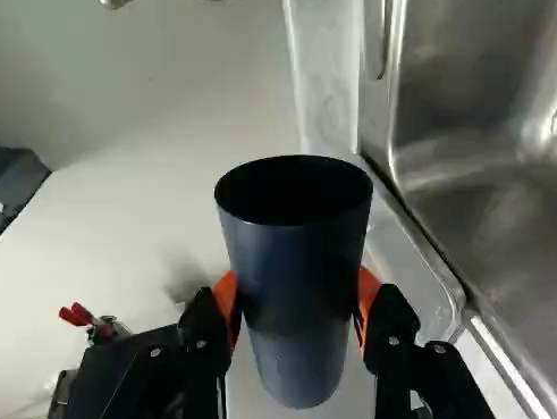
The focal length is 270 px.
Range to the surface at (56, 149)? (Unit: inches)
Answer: ~18.1 inches
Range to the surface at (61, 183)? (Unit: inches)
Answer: ~19.5 inches
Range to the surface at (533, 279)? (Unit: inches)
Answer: ~9.7 inches
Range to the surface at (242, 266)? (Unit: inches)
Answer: ~4.5 inches
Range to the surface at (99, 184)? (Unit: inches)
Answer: ~20.0 inches
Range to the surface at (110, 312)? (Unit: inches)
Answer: ~29.4 inches
